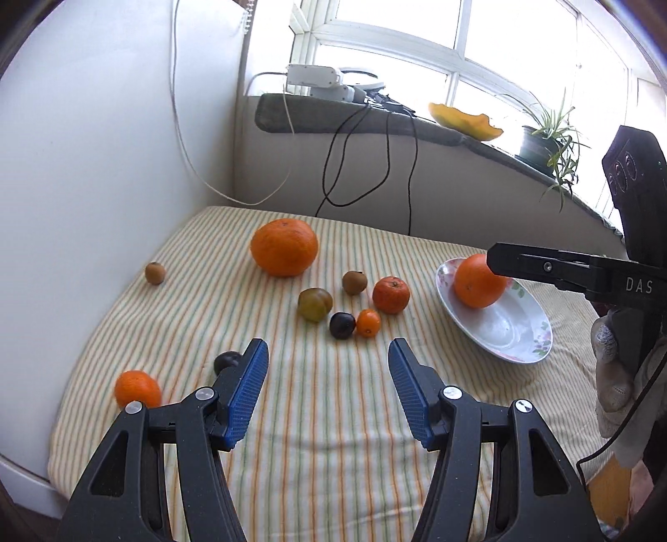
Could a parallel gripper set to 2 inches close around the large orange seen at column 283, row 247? no
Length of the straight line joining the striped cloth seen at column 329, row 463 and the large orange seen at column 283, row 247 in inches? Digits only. 8.0
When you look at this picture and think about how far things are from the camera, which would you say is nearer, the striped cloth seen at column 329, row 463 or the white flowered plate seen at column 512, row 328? striped cloth
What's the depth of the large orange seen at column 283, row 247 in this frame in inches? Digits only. 10.2
